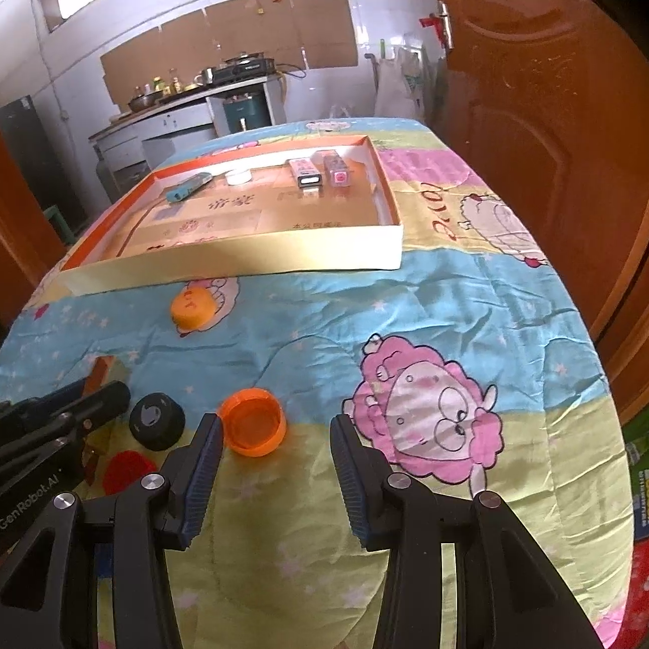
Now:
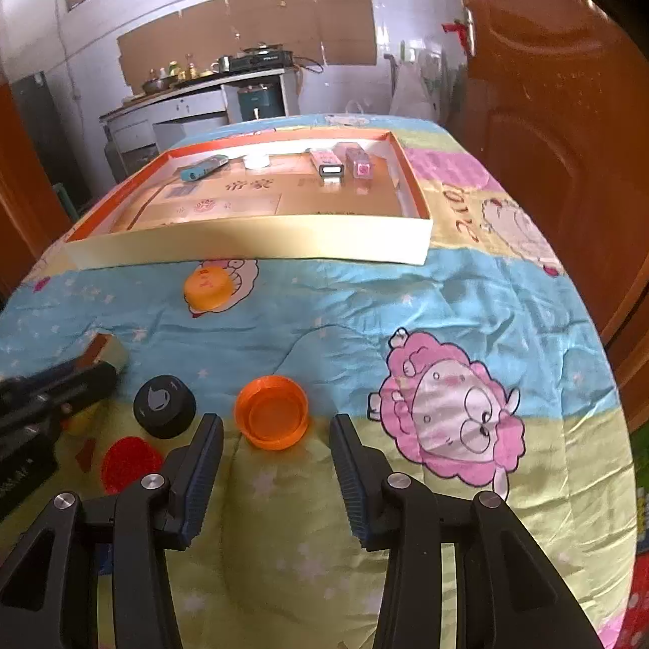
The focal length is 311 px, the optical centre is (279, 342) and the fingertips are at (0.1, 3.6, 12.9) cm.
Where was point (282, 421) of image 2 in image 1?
[261, 430]
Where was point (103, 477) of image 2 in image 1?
[104, 487]
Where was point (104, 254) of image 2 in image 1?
[98, 280]
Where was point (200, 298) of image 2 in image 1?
[186, 318]
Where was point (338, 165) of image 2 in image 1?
[316, 175]
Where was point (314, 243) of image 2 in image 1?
[291, 257]
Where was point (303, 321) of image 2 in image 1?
[281, 334]
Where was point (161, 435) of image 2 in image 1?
[154, 447]
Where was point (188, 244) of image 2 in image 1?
[174, 266]
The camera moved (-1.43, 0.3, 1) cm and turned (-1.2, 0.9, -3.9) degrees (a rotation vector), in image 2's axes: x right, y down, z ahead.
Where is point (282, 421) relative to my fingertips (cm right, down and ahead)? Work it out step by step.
Match in image 1: (261, 430)
Lens distortion: small
With the camera's turn undone = (261, 430) rotated by (1.2, -0.9, 3.9) degrees = (251, 422)
Disparity in x = 251 − 282 = -31 px
Pixels from centre = 251 − 279 = -28 px
Depth = (focal length × move right − pixels from centre × move ahead) ÷ disparity = (311 × (-1.43) − (-28) × 1) ÷ (-31) = (-444.73 − (-28)) ÷ (-31) = -416.73 ÷ (-31) = 13.4 cm
Right of the camera = (x − centre x) × depth ÷ focal length = (282 − 279) × 13.4 ÷ 311 = 0.1 cm
Down from the camera = (y − centre y) × depth ÷ focal length = (421 − 342) × 13.4 ÷ 311 = 3.4 cm
From the fingertips = (right, down, depth) − fingertips = (0.1, 3.4, 13.4) − (0.1, 3.6, 12.9) = (0.0, -0.2, 0.5) cm
Between the fingers? maybe
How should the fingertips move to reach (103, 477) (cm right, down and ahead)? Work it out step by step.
Match in image 1: (104, 487)
Lens distortion: too large to triangulate
Depth ≈ 11.3 cm
Right of the camera ≈ -7.9 cm
Down from the camera ≈ 6.1 cm
From the fingertips = (right, down, depth) − fingertips = (-7.9, 6.1, 11.3) − (0.1, 3.6, 12.9) = (-8.0, 2.5, -1.6) cm
Between the fingers? no
